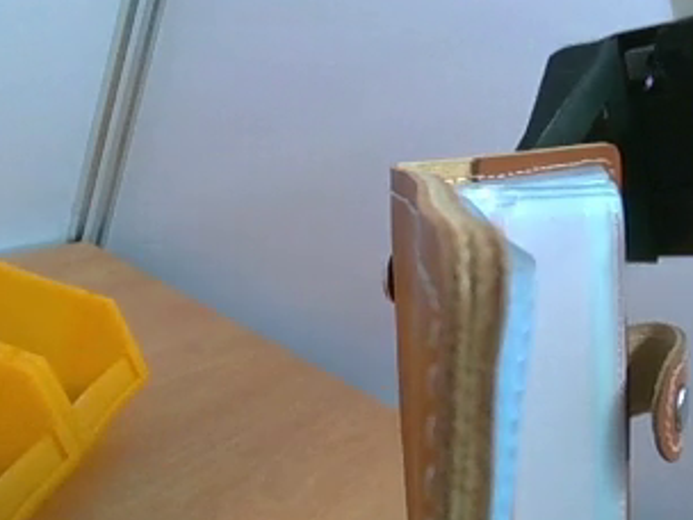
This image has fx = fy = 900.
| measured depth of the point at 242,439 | 69.9 centimetres |
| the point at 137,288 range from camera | 89.1 centimetres |
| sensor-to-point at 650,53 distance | 24.0 centimetres |
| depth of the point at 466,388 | 6.2 centimetres |
